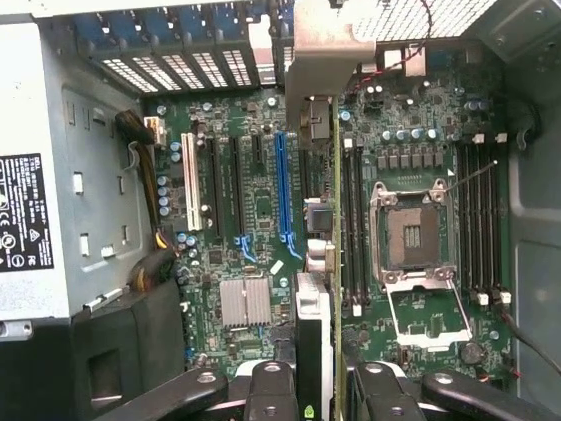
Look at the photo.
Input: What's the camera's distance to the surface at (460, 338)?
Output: about 313 mm
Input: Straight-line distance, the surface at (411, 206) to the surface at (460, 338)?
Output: about 120 mm
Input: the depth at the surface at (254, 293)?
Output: about 362 mm
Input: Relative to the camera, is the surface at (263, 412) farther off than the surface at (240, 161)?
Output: no
